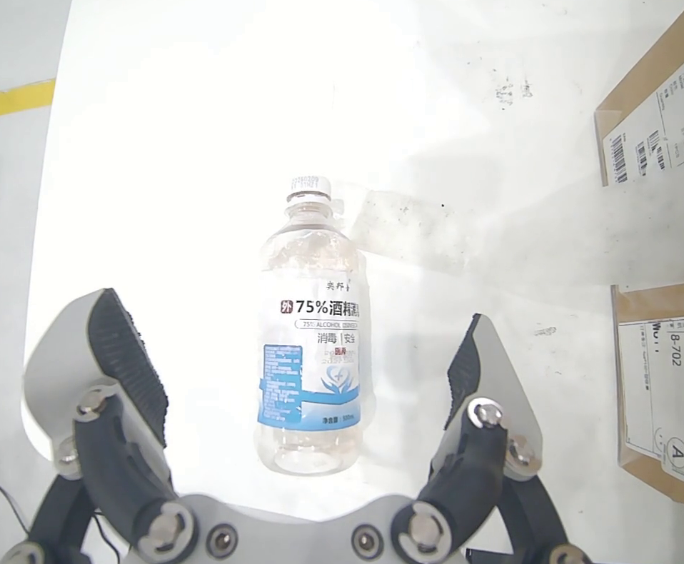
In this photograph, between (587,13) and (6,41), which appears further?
(6,41)

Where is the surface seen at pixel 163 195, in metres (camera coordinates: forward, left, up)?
(0.276, 0.152, 0.075)

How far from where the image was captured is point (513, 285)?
24.0 cm

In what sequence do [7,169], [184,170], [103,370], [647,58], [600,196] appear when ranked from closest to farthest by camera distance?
[103,370], [647,58], [600,196], [184,170], [7,169]

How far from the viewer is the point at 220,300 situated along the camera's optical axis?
0.856ft

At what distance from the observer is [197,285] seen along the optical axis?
0.867 feet

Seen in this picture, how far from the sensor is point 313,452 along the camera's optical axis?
0.178 m

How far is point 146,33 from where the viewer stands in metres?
0.296

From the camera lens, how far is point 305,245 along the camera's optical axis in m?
0.197

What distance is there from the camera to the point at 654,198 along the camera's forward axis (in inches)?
7.51

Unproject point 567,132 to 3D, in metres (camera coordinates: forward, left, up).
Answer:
(0.247, -0.152, 0.101)

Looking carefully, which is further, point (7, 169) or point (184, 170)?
point (7, 169)

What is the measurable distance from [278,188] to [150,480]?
23.2 cm

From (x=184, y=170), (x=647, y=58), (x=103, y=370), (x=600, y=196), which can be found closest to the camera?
(x=103, y=370)

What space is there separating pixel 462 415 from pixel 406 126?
225 mm

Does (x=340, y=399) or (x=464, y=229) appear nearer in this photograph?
(x=340, y=399)

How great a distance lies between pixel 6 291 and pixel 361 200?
1318 mm

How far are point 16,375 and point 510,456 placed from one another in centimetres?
139.4

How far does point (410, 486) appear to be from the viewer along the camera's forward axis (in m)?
0.233

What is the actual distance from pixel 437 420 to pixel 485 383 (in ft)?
0.505

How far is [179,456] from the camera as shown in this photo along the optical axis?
0.252 metres

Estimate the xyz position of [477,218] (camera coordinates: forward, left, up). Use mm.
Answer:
(247, -92, 43)

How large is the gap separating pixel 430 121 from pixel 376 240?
3.72 inches
